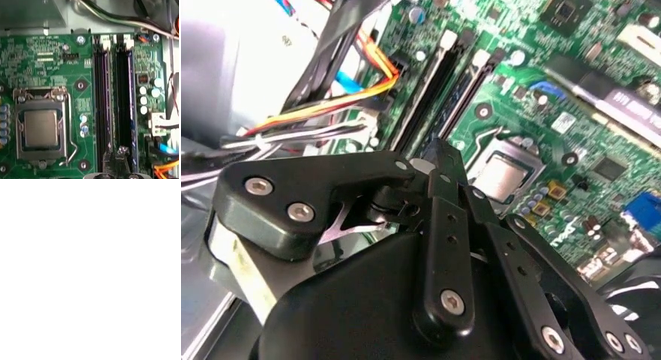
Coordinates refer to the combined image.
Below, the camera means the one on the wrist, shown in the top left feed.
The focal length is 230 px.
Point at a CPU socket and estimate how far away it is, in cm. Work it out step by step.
Pixel: (41, 130)
Opposite edges: (42, 88), (42, 160)
Size in the image = 160 − 88 = 72 px
Actual size ≈ 6.6 cm
Distance = focal length × actual size / size in the image = 230 × 6.6 / 72 = 21.1 cm
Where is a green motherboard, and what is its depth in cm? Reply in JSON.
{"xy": [33, 58], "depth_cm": 21.8}
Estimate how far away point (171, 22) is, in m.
0.229
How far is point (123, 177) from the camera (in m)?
0.105
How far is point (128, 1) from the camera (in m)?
0.233
